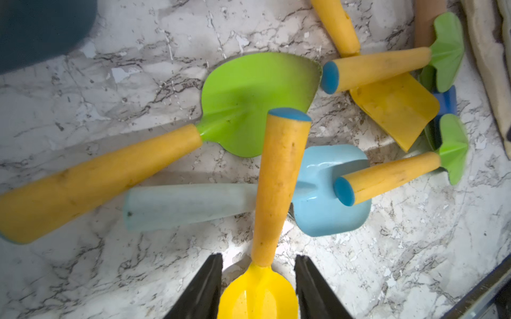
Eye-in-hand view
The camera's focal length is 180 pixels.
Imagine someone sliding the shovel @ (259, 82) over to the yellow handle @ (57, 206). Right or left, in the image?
left
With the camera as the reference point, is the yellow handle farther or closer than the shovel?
closer
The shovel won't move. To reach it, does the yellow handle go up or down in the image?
up
